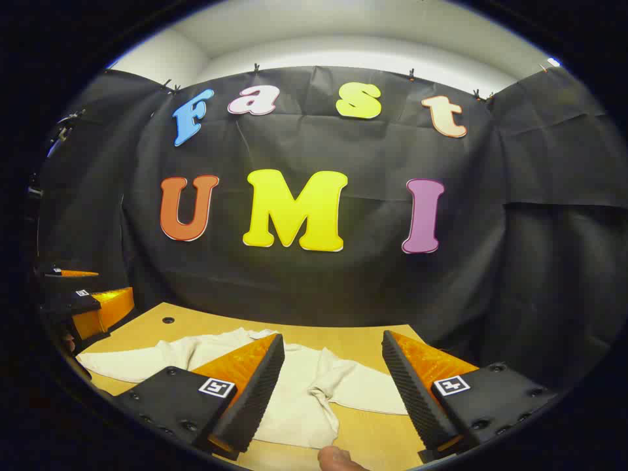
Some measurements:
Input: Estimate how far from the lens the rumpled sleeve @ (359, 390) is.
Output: I'd say 378 mm.
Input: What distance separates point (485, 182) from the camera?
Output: Around 662 mm.
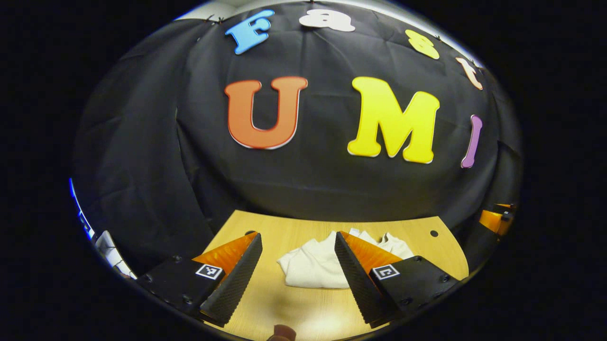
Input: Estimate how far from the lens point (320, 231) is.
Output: I'd say 493 mm.
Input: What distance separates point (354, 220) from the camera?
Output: Around 504 mm.
